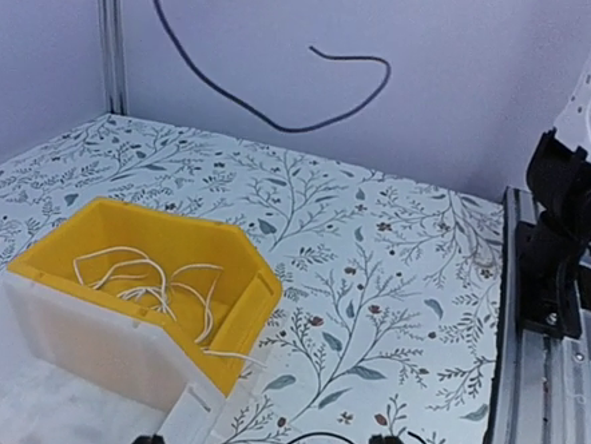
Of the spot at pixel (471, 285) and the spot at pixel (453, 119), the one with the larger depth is the spot at pixel (453, 119).
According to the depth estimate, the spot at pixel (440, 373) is 33.8 cm from the camera.
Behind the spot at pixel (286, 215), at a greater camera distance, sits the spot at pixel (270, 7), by 12.8 cm.
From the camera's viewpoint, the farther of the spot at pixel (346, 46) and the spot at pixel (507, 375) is the spot at pixel (346, 46).
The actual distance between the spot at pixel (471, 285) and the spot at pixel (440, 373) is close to 13.0 cm.
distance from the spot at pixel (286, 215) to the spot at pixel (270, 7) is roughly 35.0 cm
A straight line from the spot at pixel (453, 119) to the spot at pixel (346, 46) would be 18.9 cm long.
